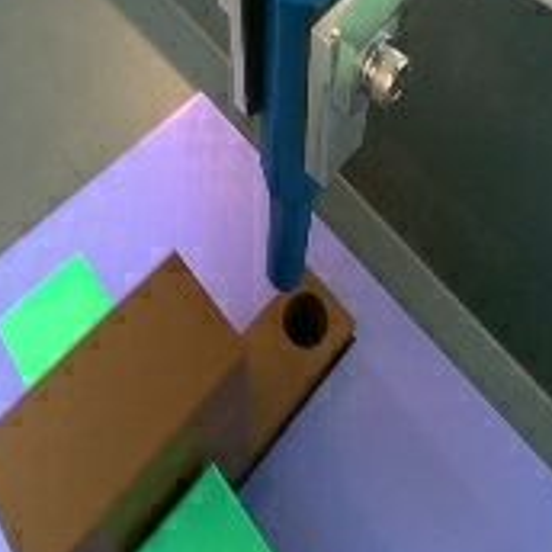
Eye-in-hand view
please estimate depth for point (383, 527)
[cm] Around 18.7 centimeters
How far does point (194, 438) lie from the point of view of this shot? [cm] Around 12.8 centimeters
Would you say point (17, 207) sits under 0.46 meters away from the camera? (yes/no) Yes
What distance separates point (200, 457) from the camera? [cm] Around 13.7 centimeters
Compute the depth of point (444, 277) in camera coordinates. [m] Around 0.288 meters
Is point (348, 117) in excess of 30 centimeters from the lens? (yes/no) No
